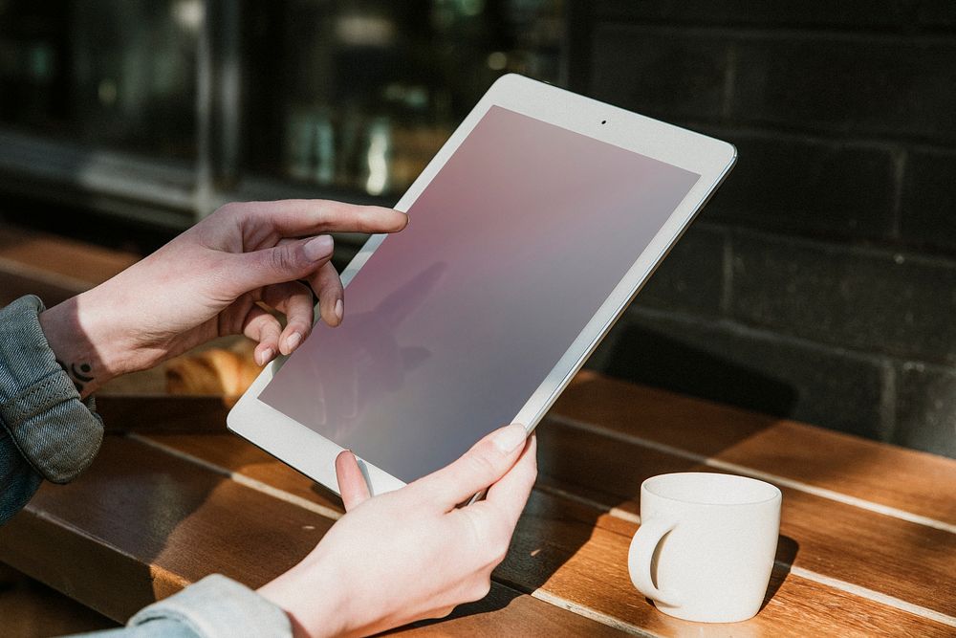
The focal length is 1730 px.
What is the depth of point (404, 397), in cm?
89.0
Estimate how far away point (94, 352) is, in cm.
91.4
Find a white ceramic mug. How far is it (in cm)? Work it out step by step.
Position in the image: (706, 544)
Endpoints: (675, 615), (734, 475)
Apparent size = sqrt((734 - 675)^2 + (615 - 475)^2) = 152 px
Real size: about 7.0 cm
Distance = focal length * real size / apparent size = 1730 * 7.0 / 152 = 79.7 cm
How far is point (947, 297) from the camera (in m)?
1.086
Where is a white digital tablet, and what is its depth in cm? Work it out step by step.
Position in the image: (485, 285)
Endpoints: (286, 461), (668, 124)
Apparent size = sqrt((668 - 286)^2 + (461 - 124)^2) = 509 px
Real size: about 26.6 cm
Distance = focal length * real size / apparent size = 1730 * 26.6 / 509 = 90.4 cm
